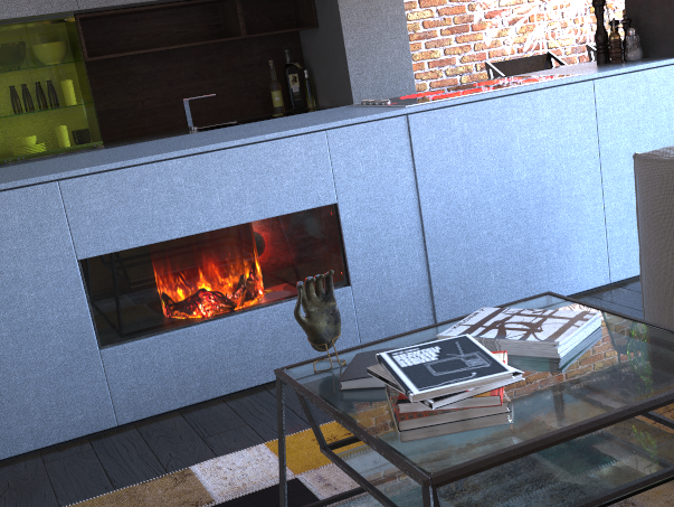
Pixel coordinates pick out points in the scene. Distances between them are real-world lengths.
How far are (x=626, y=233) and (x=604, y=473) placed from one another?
2131 mm

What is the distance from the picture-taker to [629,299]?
3.73m

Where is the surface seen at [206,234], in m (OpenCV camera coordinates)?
(-0.43, -0.06, 3.30)

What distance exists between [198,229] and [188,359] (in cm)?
43

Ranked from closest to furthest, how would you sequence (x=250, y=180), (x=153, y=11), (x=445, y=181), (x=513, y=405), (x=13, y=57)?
(x=513, y=405) → (x=250, y=180) → (x=445, y=181) → (x=13, y=57) → (x=153, y=11)

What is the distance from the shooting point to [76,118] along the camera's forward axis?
5.64 m

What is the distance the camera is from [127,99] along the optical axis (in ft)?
20.0

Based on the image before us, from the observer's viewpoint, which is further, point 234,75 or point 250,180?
point 234,75

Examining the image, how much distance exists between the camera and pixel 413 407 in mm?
1772

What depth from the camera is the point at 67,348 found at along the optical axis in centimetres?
316

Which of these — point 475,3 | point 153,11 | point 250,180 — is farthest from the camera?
point 475,3

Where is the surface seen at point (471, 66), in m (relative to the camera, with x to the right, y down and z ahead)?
(0.93, -1.29, 6.93)

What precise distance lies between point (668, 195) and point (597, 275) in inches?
42.5

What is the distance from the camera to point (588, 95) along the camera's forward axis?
12.3 feet

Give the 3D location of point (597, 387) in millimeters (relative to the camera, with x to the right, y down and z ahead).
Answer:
(498, 256, 1857)

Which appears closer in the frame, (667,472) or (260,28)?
(667,472)

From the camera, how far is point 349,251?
3.48 meters

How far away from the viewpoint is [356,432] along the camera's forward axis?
1846 mm

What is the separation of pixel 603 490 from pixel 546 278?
1976mm

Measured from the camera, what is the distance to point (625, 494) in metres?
1.84

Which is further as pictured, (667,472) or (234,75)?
(234,75)

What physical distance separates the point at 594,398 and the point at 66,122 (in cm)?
440

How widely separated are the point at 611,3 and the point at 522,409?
20.1 feet
